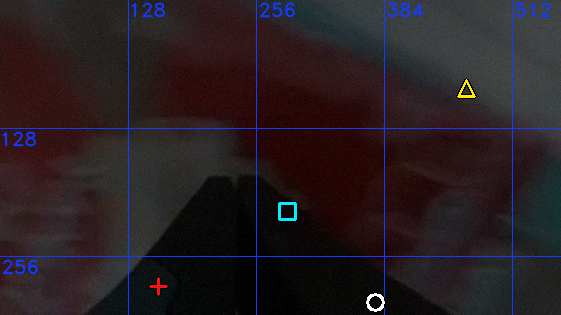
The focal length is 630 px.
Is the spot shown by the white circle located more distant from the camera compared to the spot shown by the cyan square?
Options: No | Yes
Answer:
No
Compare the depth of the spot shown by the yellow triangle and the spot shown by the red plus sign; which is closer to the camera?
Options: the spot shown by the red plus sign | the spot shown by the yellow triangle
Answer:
the spot shown by the red plus sign
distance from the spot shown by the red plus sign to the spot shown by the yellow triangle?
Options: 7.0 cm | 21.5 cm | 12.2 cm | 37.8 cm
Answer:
12.2 cm
